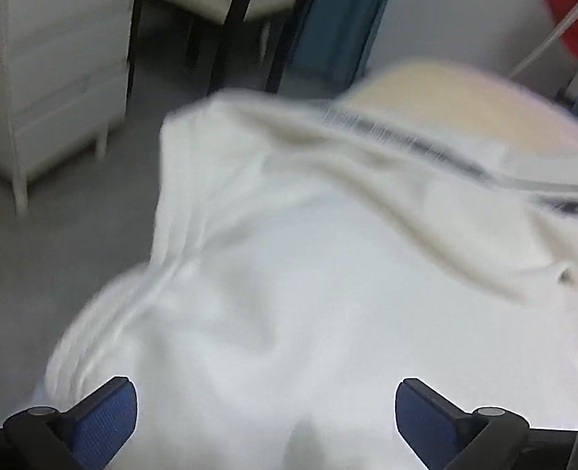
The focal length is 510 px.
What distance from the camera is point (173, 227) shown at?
37.9 cm

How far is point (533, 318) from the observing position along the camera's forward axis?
0.348 meters

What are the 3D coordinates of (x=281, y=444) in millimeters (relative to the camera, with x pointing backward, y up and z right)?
(-233, -102, -3)

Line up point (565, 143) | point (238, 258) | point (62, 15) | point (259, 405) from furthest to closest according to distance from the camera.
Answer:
point (62, 15)
point (565, 143)
point (238, 258)
point (259, 405)

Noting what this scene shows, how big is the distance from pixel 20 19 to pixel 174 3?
0.574m

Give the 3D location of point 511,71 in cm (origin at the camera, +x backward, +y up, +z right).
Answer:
(-169.7, 62.0, 83.1)

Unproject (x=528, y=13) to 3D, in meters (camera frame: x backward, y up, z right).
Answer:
(-1.568, 0.815, 0.870)

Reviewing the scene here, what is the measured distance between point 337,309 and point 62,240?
1.035 metres

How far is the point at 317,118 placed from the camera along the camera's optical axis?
0.452 m

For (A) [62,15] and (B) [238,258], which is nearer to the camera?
(B) [238,258]

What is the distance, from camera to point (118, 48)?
1160 mm

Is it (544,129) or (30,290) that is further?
(30,290)

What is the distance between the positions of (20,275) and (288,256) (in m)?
0.970

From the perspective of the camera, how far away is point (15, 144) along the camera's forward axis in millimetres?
1005

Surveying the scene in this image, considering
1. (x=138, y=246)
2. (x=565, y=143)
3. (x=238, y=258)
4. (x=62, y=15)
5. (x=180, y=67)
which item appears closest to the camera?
(x=238, y=258)

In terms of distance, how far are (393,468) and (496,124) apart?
48.8 cm

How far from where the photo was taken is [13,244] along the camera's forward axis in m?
1.101

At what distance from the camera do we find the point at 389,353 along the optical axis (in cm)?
28.9

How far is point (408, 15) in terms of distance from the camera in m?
1.804

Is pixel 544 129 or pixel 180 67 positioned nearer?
pixel 544 129

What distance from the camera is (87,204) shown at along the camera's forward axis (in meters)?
1.254

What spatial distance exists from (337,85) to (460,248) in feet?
5.780

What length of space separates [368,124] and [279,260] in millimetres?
209
